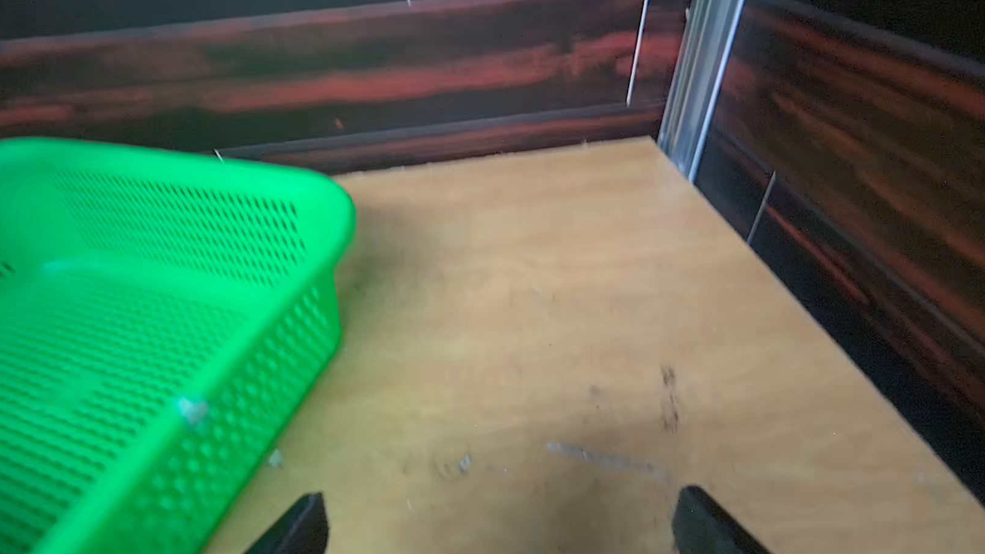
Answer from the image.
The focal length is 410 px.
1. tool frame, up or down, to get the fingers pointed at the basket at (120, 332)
down
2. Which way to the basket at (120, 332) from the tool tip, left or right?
left
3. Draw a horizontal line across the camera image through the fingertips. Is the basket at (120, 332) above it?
yes
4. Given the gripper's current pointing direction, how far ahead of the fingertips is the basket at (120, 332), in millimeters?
189 millimeters
